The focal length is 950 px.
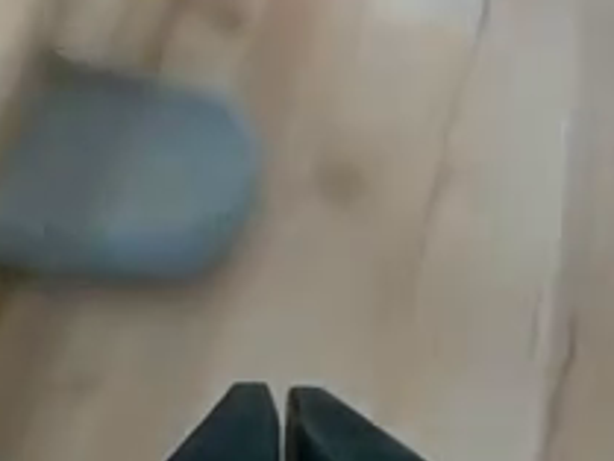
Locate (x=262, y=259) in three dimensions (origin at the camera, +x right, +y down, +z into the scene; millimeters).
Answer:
(-16, 10, 326)

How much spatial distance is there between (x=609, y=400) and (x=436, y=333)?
0.181ft

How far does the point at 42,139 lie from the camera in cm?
33.7

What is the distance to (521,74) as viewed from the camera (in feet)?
1.270

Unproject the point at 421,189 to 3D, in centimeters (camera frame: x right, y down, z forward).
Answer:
(3.9, -1.4, 34.9)

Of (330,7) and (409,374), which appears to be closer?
(409,374)

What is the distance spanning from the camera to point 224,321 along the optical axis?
31.0cm

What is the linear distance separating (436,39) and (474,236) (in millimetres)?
100

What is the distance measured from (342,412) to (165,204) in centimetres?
23.7

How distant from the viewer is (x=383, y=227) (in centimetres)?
33.8

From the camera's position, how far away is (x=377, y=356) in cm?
30.6

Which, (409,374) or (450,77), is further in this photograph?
(450,77)

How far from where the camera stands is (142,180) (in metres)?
0.333

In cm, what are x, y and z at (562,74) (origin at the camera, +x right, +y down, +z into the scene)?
(9.8, -6.1, 38.8)

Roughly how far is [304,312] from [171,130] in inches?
3.41

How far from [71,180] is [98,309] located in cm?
5.0

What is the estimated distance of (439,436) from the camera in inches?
11.43

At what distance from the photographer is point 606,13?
41.1 centimetres

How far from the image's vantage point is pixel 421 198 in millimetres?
346

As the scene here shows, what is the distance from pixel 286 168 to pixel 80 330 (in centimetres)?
9.8
